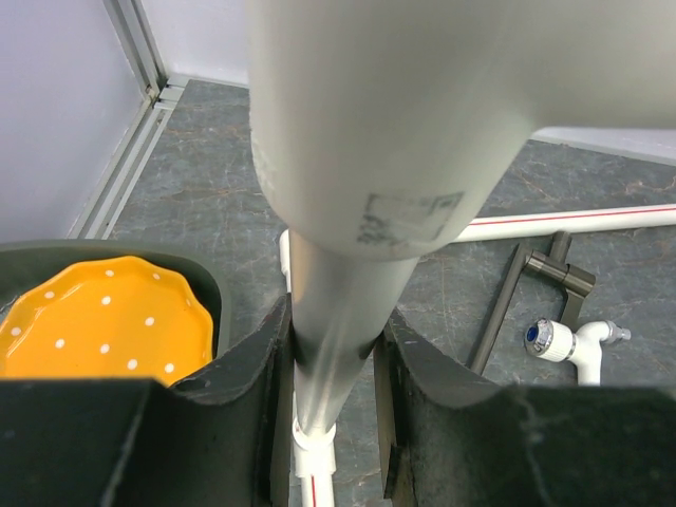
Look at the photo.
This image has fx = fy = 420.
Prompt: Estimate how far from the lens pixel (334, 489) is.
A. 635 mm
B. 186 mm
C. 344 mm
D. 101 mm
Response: C.

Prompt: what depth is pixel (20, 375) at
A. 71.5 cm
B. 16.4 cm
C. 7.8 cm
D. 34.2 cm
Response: D.

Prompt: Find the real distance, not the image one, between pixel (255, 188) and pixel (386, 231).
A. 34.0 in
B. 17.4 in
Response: B.

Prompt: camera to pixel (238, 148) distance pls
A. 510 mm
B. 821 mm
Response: A.

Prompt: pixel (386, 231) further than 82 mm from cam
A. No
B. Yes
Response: A.

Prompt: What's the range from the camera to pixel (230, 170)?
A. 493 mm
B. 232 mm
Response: A.

